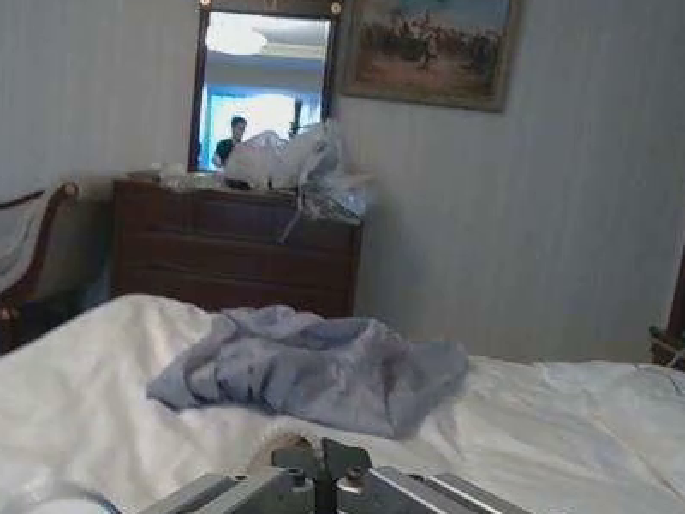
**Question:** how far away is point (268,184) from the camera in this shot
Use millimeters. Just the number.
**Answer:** 3199

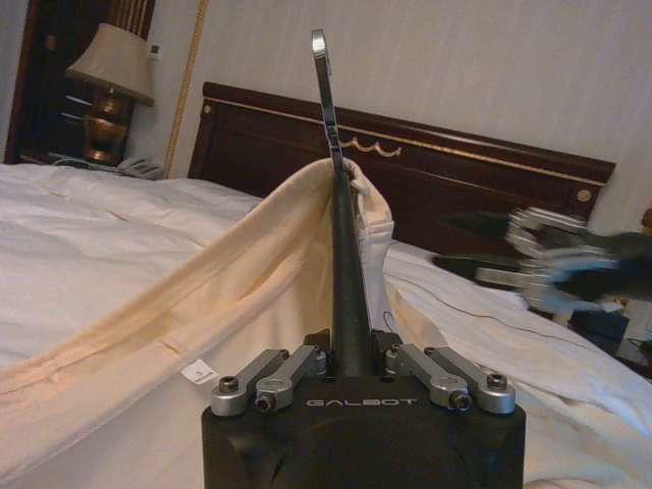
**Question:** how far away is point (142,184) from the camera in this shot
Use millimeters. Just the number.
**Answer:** 1387

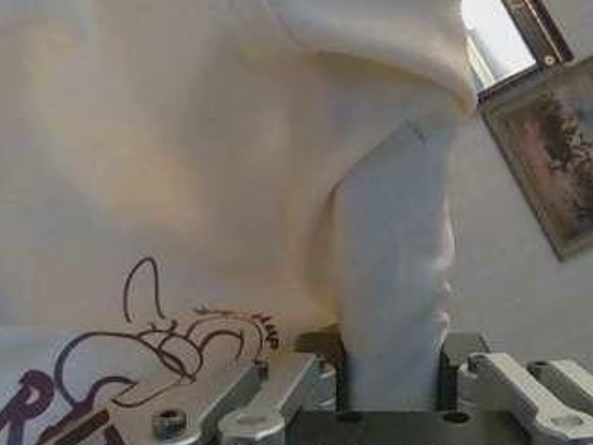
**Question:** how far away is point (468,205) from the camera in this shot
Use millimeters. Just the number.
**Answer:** 3451

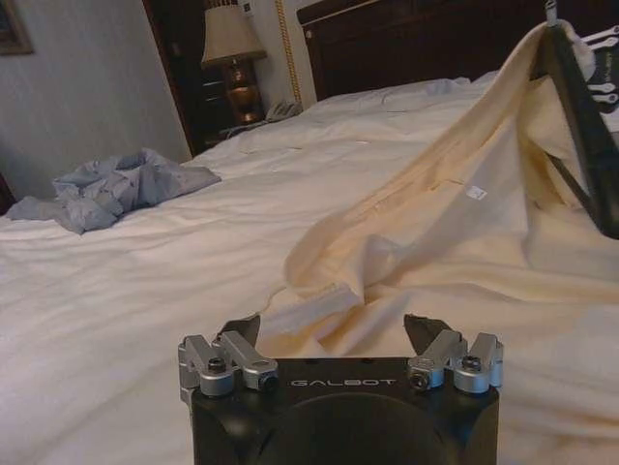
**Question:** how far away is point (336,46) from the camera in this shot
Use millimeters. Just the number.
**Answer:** 2213

